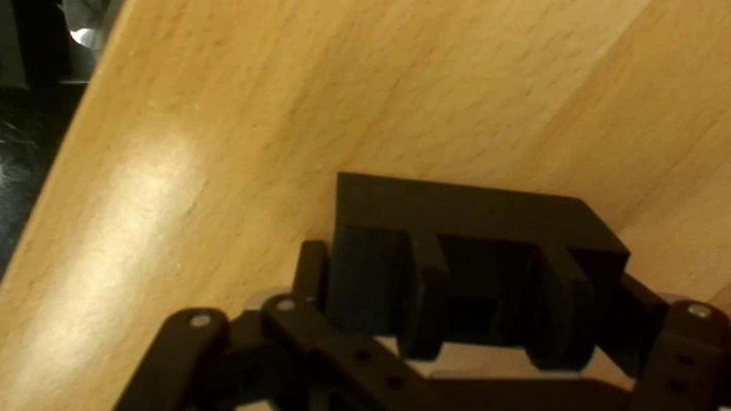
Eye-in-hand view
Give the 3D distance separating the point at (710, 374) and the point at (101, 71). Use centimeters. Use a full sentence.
The distance of the point at (710, 374) from the point at (101, 71) is about 15.2 centimeters.
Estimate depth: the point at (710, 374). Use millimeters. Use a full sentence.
Along the camera's viewing axis, the point at (710, 374) is 90 millimeters out.
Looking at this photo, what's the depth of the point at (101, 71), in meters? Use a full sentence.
Seen from the camera, the point at (101, 71) lies at a depth of 0.130 meters.
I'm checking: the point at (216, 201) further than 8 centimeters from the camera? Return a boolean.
true
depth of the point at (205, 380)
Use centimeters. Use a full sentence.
Seen from the camera, the point at (205, 380) lies at a depth of 10.1 centimeters.
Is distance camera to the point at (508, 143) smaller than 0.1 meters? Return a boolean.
false
